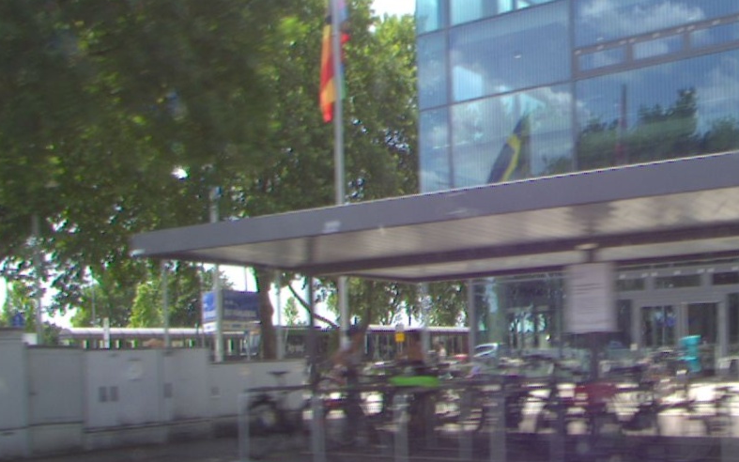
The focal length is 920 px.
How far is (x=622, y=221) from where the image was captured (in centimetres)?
837

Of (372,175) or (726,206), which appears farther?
(372,175)

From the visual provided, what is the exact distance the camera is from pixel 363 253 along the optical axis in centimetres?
1126

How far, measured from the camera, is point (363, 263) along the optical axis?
12.0m

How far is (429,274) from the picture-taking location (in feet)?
45.5

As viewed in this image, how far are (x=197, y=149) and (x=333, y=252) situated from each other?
3538mm

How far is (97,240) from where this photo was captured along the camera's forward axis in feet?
123

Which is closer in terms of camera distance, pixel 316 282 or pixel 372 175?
pixel 316 282

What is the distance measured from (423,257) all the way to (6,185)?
28.8ft

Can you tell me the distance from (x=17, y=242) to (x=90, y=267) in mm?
6774

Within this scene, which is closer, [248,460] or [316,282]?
[248,460]

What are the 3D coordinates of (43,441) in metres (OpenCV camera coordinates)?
(-4.09, 2.63, 12.58)

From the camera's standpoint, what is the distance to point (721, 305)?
2326 centimetres

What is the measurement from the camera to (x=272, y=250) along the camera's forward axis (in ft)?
36.5

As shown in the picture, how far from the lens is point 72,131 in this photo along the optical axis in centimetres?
1308

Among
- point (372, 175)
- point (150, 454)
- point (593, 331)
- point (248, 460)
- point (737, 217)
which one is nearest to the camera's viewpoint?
point (737, 217)

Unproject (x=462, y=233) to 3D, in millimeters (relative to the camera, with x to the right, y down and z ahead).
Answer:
(976, 17, 9693)

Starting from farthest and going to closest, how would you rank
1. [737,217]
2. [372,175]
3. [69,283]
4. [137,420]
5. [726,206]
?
[372,175], [69,283], [137,420], [737,217], [726,206]

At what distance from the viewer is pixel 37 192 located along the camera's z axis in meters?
15.7

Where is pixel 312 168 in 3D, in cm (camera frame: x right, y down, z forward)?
(-228, -250, 4172)

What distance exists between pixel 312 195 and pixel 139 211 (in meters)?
7.05

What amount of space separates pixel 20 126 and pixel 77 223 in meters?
28.1

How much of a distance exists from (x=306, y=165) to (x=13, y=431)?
30647 millimetres
